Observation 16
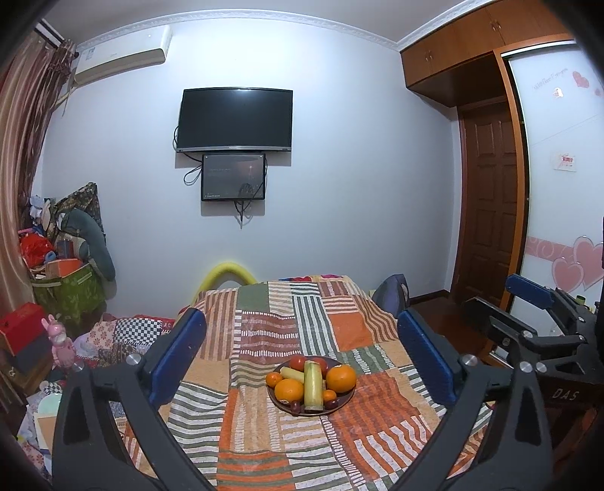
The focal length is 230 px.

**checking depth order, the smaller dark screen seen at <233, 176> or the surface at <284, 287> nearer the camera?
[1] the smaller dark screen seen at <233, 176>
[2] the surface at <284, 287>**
[2] the surface at <284, 287>

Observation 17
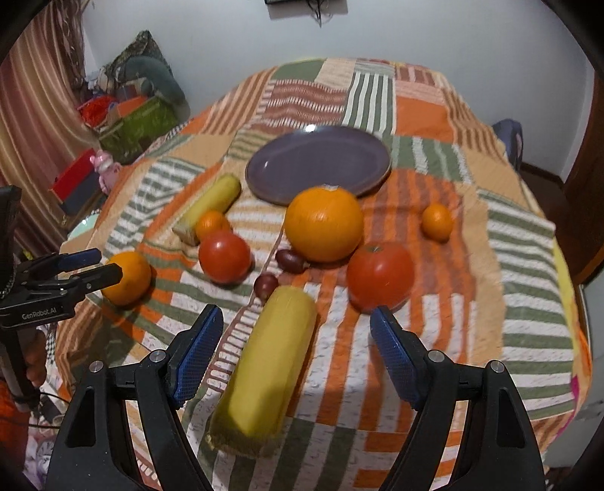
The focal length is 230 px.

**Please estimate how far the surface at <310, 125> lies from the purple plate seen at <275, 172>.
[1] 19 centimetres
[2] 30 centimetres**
[1] 19 centimetres

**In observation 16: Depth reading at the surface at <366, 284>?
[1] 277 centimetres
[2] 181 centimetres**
[2] 181 centimetres

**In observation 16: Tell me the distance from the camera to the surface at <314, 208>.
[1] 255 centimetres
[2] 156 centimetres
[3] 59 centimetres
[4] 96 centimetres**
[2] 156 centimetres

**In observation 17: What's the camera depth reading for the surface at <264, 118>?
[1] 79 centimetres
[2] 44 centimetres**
[2] 44 centimetres

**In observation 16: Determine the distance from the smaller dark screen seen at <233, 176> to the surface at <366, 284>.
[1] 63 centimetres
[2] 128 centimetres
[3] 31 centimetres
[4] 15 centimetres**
[2] 128 centimetres

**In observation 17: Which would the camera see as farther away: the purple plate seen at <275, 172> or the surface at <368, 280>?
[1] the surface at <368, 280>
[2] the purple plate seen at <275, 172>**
[2] the purple plate seen at <275, 172>

